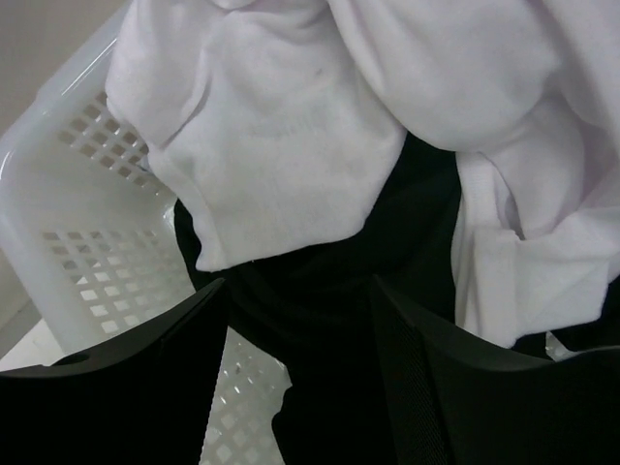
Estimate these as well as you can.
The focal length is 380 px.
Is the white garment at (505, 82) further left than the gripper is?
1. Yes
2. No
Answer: 2. No
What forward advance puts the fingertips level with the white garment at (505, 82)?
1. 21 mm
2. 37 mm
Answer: 2. 37 mm
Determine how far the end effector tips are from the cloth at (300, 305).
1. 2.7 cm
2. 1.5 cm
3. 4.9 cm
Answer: 3. 4.9 cm
